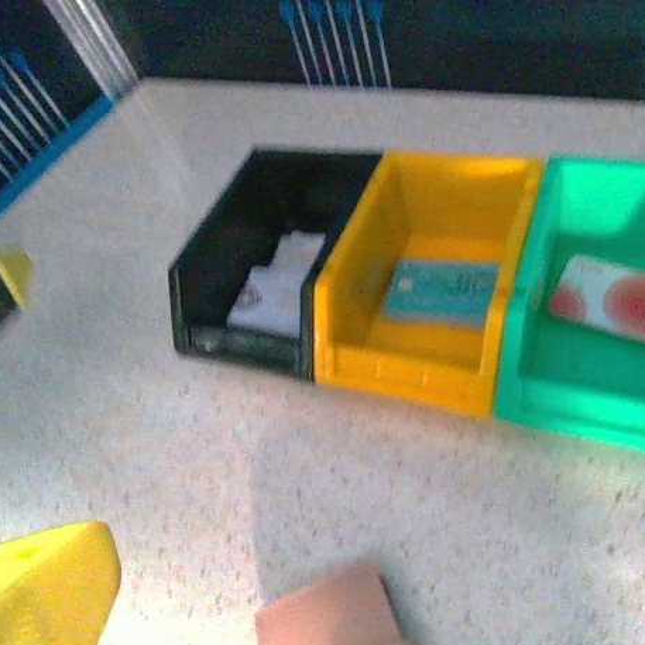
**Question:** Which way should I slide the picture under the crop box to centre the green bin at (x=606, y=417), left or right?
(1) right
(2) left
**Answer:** 2

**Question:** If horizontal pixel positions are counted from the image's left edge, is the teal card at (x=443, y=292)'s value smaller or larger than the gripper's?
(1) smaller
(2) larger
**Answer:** 2

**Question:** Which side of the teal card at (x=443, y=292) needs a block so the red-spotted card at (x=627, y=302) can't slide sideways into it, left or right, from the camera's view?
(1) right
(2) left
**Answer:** 1

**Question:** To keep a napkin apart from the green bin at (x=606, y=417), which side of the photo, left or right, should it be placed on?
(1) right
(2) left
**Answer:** 2

